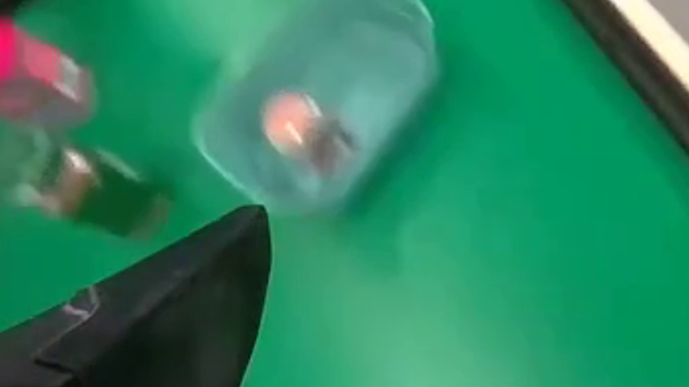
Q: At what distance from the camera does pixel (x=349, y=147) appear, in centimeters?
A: 43.2cm
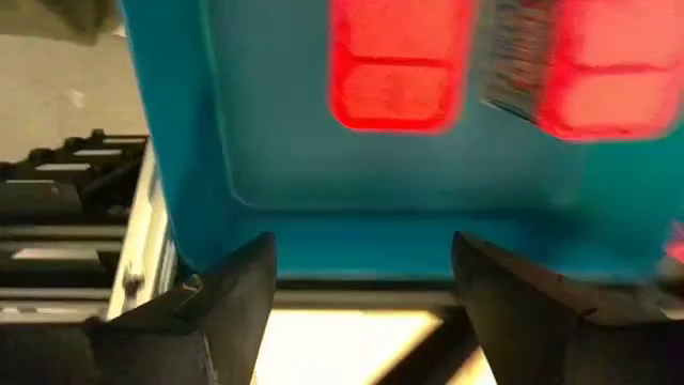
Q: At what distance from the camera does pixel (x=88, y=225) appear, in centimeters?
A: 25.4cm
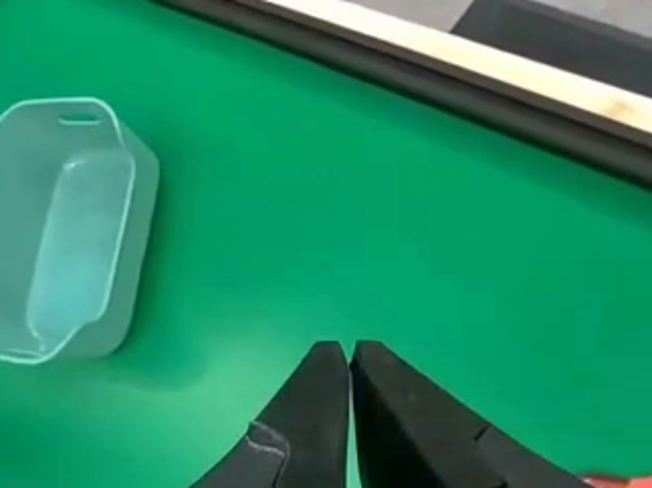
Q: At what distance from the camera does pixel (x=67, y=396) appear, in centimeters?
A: 40.6cm
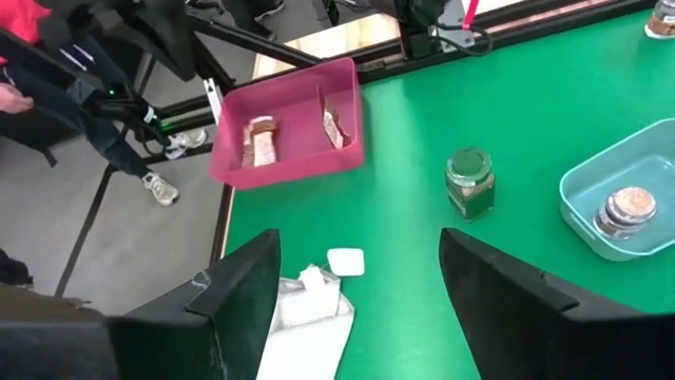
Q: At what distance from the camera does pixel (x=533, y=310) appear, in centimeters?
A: 6.6cm
